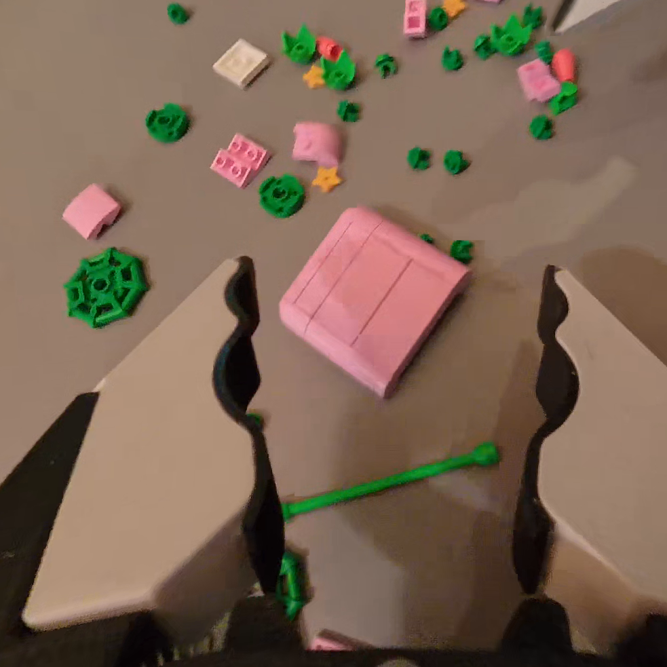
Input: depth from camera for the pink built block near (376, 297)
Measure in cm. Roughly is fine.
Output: I'd say 17 centimetres.
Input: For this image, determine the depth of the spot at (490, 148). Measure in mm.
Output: It's roughly 187 millimetres from the lens.
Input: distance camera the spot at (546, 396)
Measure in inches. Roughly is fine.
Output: Maybe 4 inches.
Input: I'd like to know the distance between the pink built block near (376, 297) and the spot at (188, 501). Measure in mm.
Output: About 102 millimetres apart.
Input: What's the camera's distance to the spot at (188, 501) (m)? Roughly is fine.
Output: 0.08 metres, roughly.
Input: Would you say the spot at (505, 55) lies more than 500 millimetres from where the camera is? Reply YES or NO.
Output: NO.
